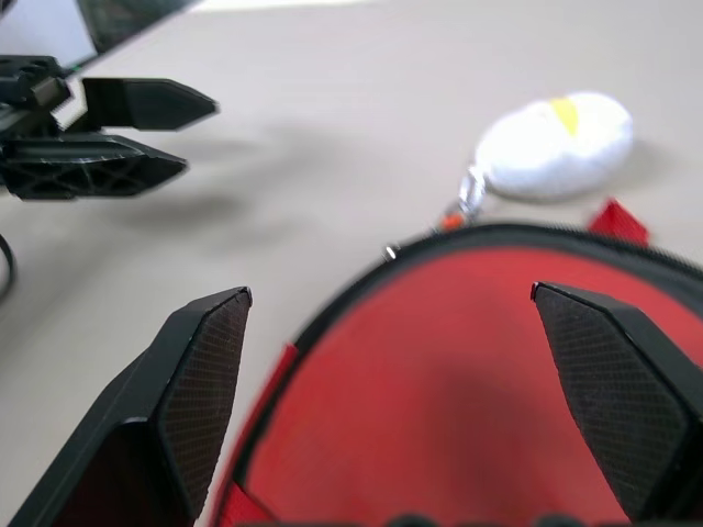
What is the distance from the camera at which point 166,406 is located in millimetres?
61

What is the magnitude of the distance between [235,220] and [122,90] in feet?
0.336

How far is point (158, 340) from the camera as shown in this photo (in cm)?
7.2

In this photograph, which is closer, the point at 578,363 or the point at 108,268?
the point at 578,363

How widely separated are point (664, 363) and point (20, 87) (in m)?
0.267

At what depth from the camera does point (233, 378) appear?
0.298ft

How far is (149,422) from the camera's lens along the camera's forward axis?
0.058m

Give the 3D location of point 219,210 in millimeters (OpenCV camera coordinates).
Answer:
(-81, -35, 277)

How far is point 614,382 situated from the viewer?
0.073 metres

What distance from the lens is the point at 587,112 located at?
0.206m

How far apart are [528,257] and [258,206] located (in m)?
0.162

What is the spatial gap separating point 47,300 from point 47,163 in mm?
97

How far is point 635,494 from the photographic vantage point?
6.8 cm

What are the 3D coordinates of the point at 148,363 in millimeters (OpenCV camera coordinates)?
(-30, 15, 67)

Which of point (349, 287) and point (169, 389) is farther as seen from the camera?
point (349, 287)

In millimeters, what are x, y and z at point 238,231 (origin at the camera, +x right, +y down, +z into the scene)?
(-64, -20, 259)

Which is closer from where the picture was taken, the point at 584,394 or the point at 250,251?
the point at 584,394

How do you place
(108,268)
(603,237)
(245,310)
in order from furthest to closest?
(108,268), (603,237), (245,310)

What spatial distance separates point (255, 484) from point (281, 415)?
2.5cm

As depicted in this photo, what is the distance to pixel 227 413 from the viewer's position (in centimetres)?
8.7

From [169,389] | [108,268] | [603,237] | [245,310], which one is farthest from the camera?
[108,268]

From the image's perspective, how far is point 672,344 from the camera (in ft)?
0.229

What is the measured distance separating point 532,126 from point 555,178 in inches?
1.12
